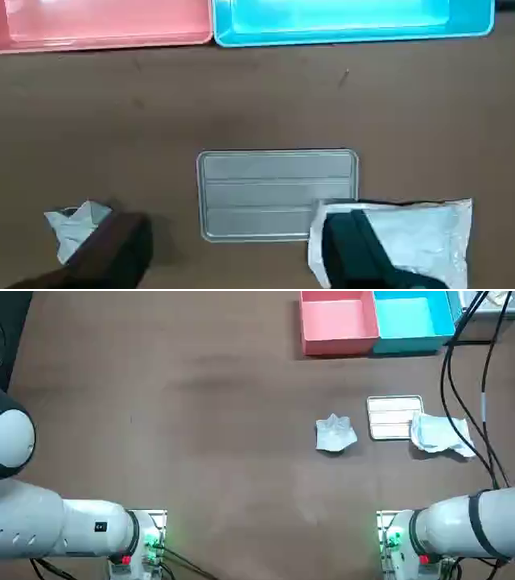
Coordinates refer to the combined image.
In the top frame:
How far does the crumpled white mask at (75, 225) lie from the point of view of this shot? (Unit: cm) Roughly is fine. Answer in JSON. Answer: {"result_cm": 61}
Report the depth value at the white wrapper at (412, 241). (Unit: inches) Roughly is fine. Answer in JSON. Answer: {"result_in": 24}
